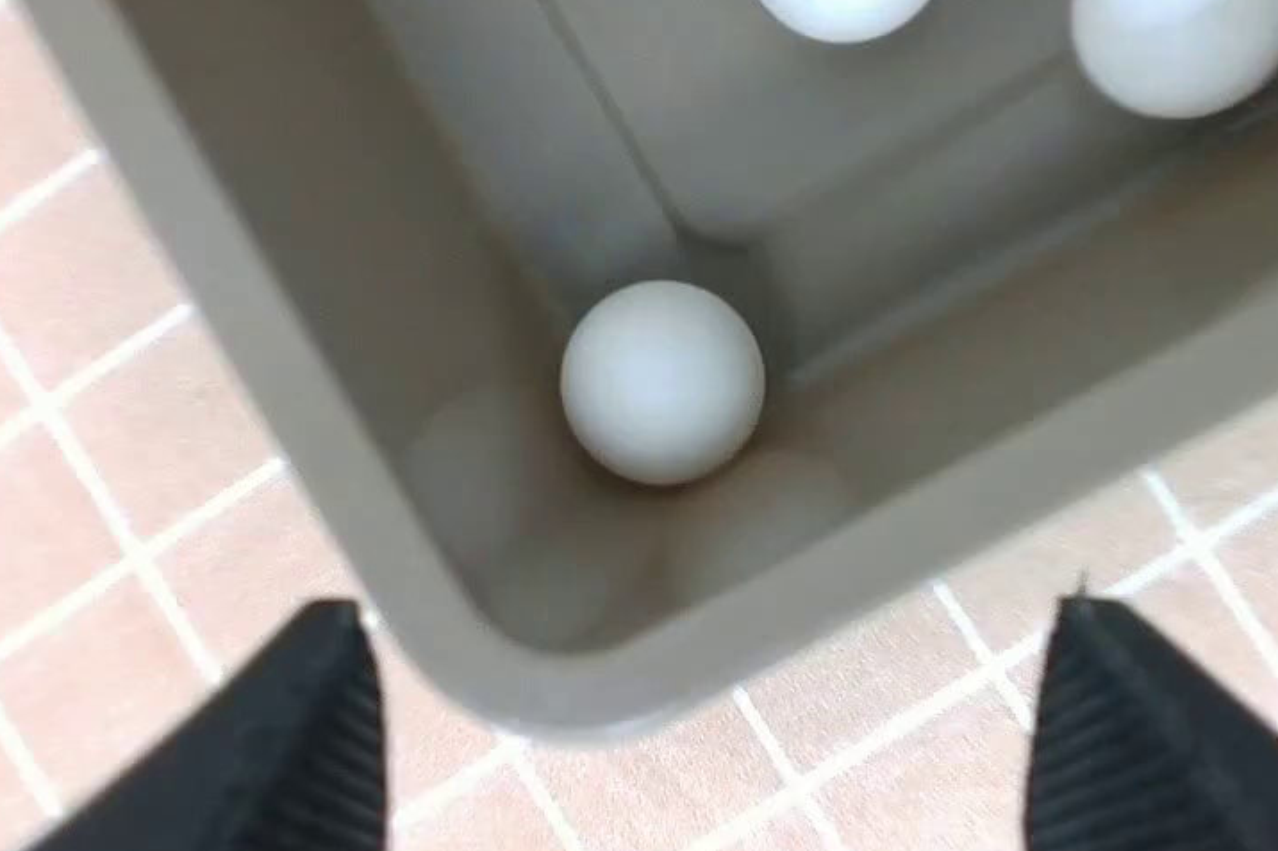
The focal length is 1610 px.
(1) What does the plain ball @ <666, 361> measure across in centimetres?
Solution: ~3.9 centimetres
